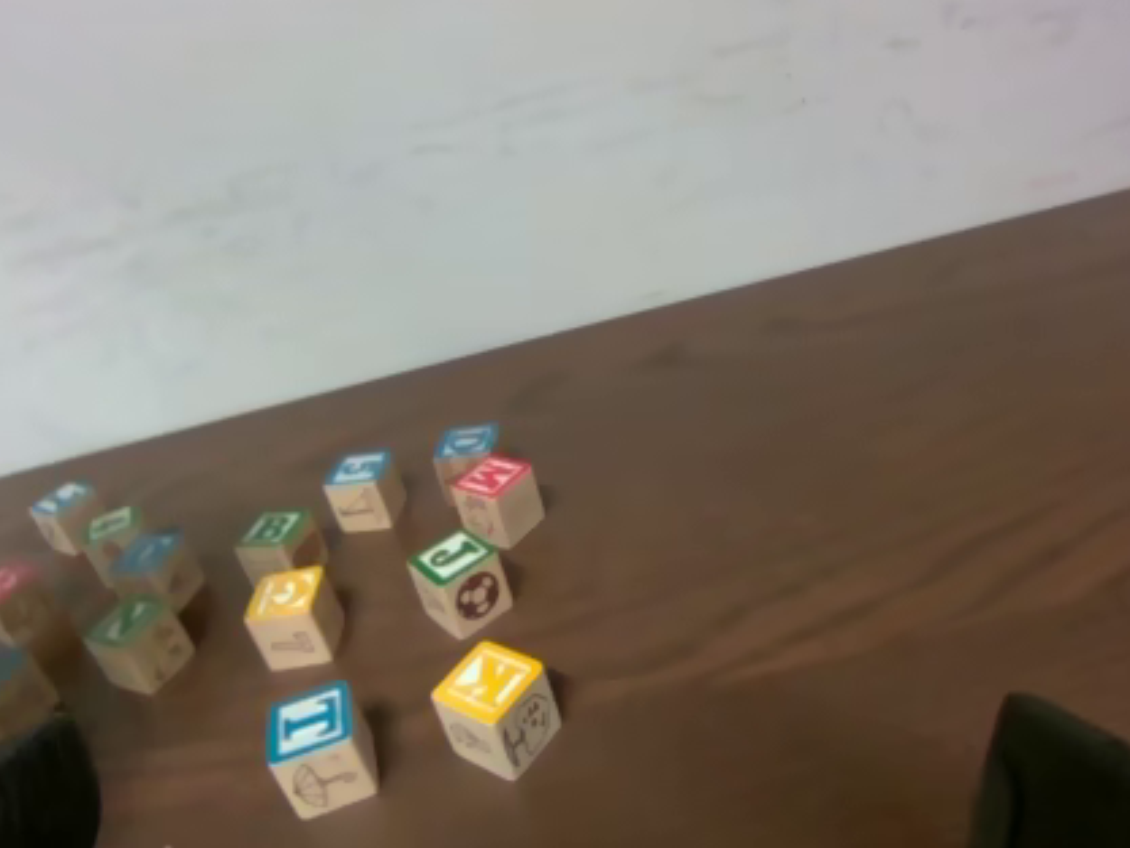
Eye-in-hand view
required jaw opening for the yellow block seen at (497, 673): 1.1 inches.
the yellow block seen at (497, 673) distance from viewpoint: 11.9 inches.
